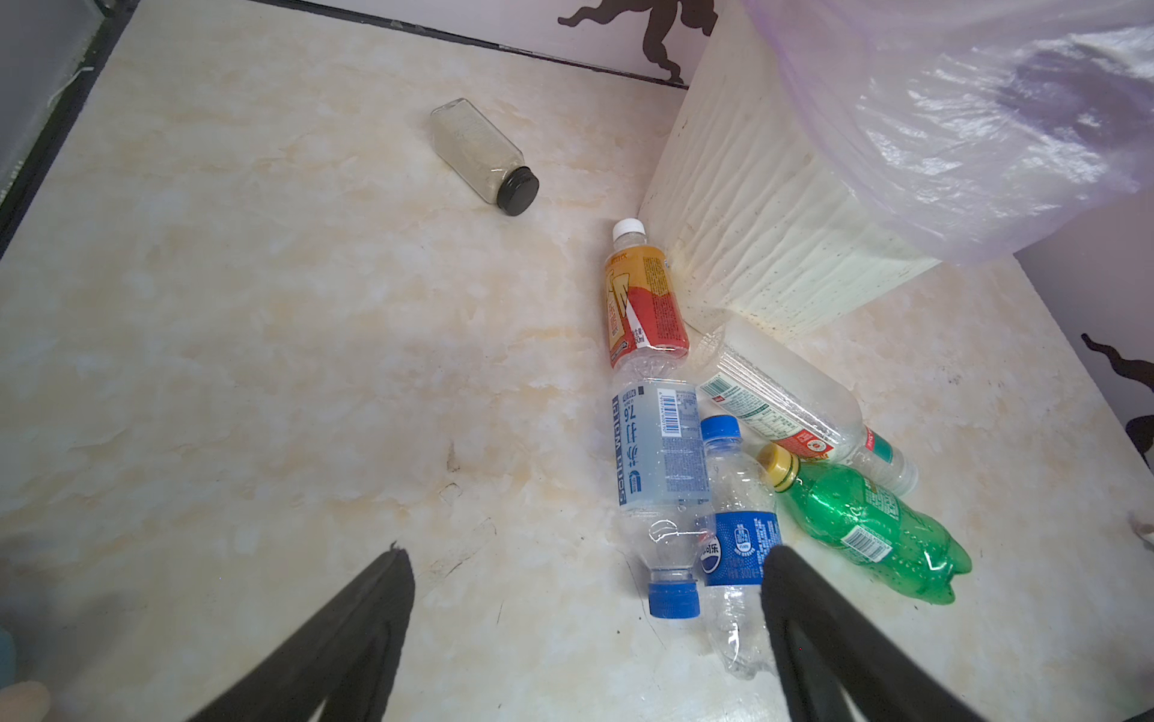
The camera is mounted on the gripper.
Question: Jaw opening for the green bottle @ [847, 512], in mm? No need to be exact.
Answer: To fit around the green bottle @ [847, 512], the fingers should spread 52 mm.

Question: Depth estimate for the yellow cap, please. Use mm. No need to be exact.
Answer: From the viewpoint of this photo, the yellow cap is 303 mm away.

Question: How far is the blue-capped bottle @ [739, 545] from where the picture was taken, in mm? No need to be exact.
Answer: Along the camera's viewing axis, the blue-capped bottle @ [739, 545] is 260 mm out.

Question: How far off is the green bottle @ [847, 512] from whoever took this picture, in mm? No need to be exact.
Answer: From the lens, the green bottle @ [847, 512] is about 290 mm away.

